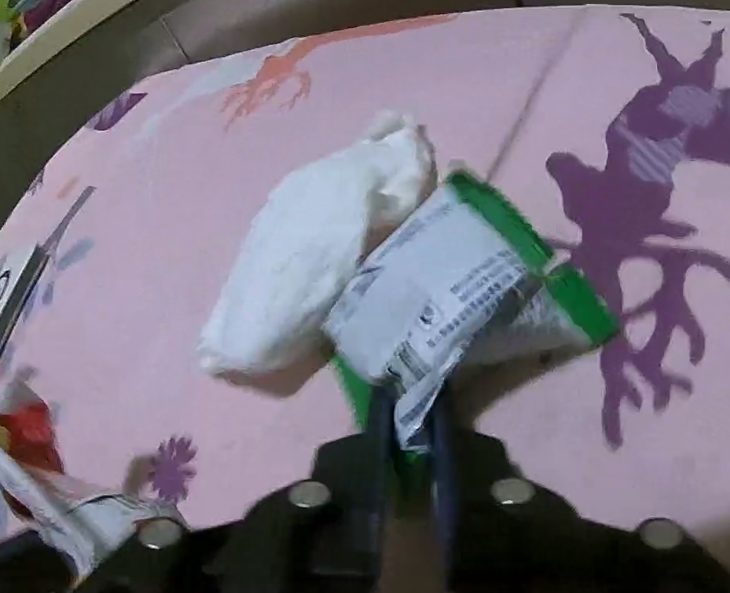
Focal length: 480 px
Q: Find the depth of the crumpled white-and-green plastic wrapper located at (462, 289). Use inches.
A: 4.3 inches
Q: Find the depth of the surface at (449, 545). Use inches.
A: 2.7 inches
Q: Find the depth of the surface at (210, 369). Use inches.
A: 6.7 inches
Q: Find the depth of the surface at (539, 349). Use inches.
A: 4.6 inches
